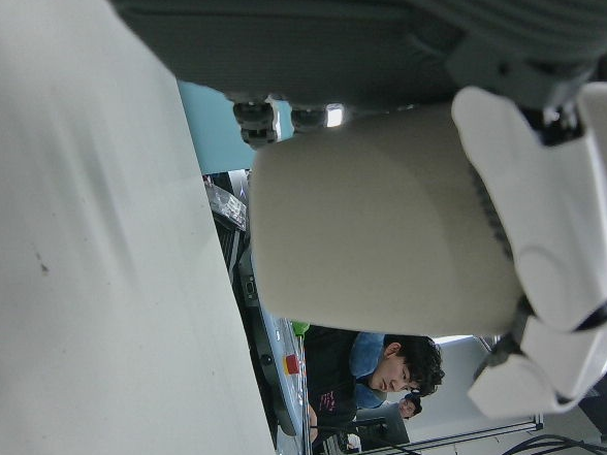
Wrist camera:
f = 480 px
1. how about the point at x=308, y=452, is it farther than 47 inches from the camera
no
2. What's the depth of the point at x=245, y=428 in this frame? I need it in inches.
18.9
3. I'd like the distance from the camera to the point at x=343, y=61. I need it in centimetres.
8.2
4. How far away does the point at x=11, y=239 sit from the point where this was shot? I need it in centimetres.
18.9
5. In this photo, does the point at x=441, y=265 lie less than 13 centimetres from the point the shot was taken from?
yes
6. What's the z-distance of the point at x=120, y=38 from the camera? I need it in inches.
13.7
